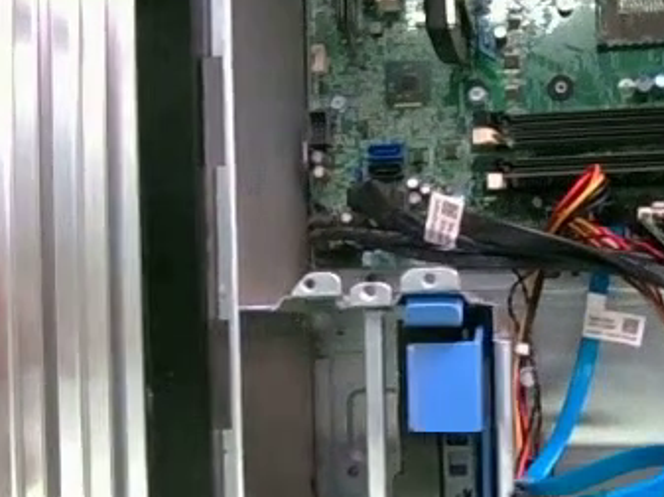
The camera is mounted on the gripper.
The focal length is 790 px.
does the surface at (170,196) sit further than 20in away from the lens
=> No.
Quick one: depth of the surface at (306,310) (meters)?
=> 0.256m.
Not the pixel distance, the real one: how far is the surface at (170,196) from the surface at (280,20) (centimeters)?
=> 16.1cm.
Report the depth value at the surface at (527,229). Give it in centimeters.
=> 28.6cm.
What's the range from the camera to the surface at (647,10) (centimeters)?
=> 35.2cm.
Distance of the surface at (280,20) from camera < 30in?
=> Yes.
